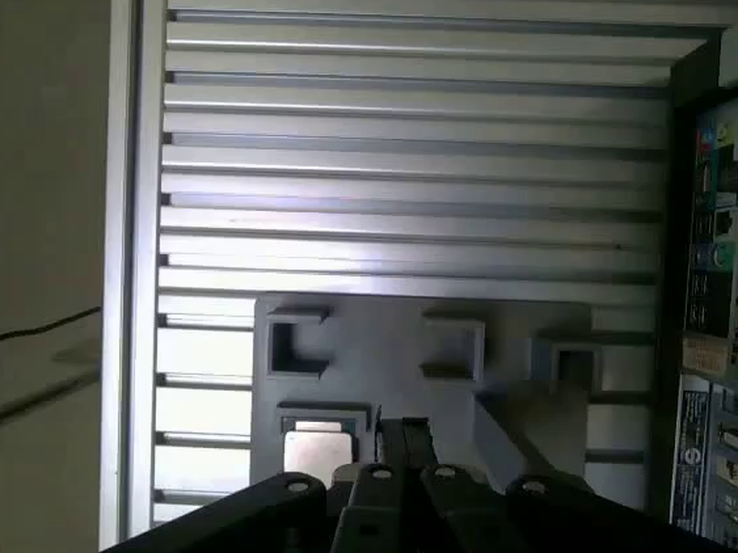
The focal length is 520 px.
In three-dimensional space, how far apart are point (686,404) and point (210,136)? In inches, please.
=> Roughly 13.6 in in a straight line.
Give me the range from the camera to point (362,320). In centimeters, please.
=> Approximately 33.3 cm.
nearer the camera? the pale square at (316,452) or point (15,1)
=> The pale square at (316,452) is nearer the lens.
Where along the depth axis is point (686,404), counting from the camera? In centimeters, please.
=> Somewhere near 32.0 cm.
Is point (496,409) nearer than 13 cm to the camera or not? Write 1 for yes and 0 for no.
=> 0
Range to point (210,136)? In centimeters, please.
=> I'd estimate 33.8 cm.
